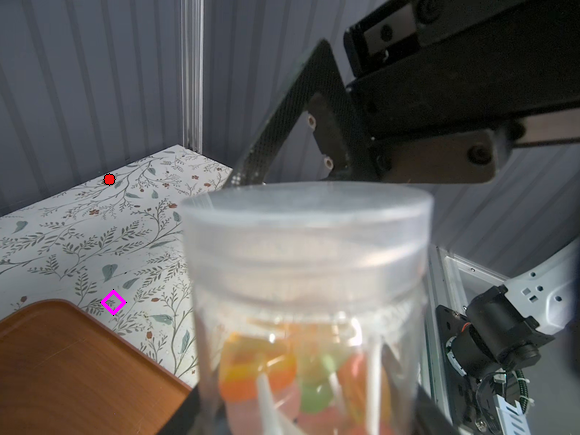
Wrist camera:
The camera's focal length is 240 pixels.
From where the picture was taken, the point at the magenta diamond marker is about 0.353 m away.
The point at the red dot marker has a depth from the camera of 0.537 m.
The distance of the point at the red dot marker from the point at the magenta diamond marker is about 0.294 m.
